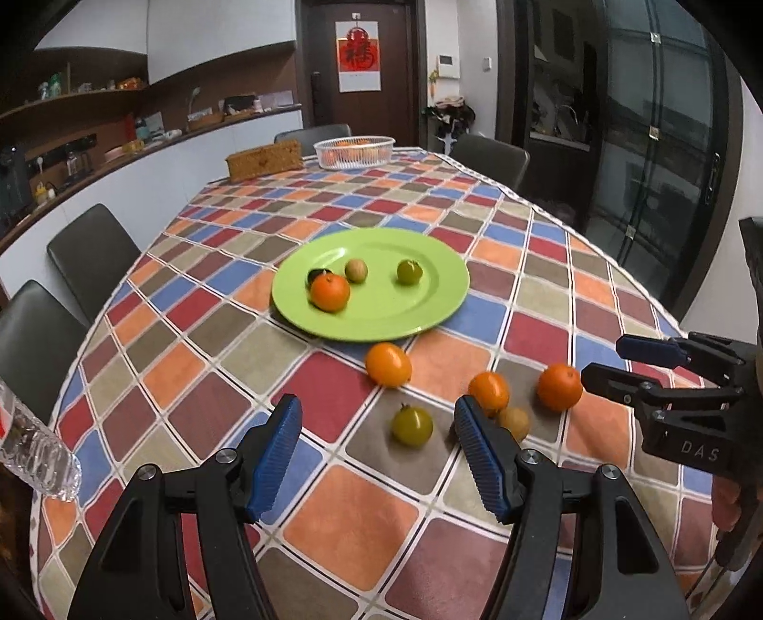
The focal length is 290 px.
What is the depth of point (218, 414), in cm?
21.5
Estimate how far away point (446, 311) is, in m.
0.270
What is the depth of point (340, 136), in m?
1.131
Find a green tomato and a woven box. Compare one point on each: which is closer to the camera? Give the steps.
Green tomato: pixel (411, 422), depth ≈ 18.6 cm
Woven box: pixel (284, 156), depth ≈ 81.4 cm
Comparison: 18.6 < 81.4
Answer: green tomato
